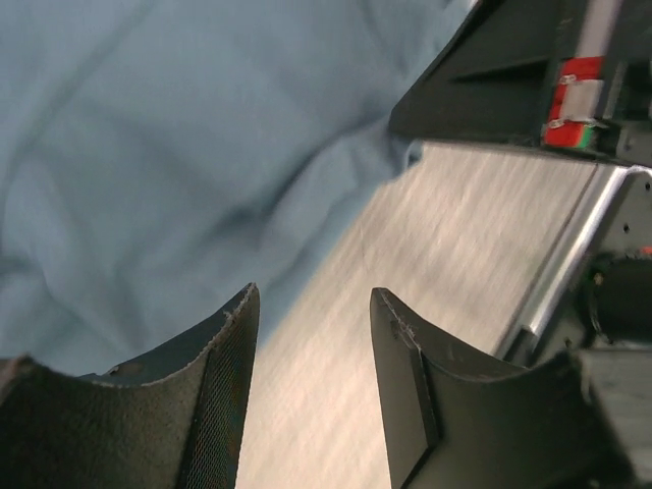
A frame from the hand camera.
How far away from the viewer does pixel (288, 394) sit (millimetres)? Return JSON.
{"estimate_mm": 223}
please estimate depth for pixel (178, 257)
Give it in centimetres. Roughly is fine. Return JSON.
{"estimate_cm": 18}
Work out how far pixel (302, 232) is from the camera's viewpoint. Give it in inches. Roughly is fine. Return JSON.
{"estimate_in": 8}
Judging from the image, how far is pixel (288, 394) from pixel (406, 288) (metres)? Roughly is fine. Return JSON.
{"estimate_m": 0.09}
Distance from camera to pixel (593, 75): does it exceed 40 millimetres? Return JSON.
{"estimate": true}
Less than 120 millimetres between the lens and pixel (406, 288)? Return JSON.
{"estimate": false}
